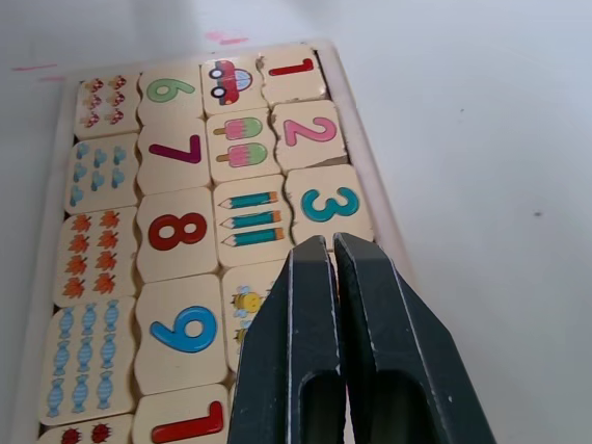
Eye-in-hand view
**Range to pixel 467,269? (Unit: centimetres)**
14.0 centimetres.

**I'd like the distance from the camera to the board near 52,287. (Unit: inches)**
5.5 inches.

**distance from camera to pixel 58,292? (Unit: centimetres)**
13.6 centimetres.

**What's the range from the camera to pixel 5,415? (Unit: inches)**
4.8 inches.

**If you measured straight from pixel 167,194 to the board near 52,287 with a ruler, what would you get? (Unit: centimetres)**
5.1 centimetres.

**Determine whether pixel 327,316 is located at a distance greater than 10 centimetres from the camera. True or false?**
False.

